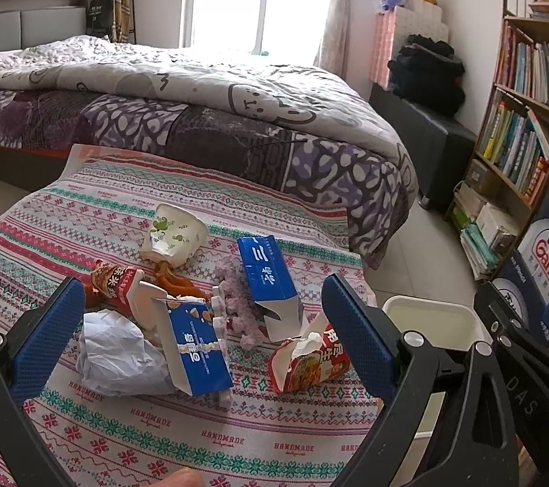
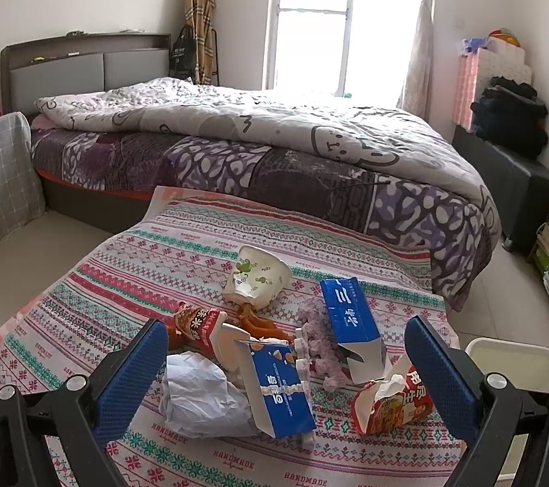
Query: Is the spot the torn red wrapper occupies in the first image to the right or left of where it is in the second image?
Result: left
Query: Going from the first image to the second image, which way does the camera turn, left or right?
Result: left
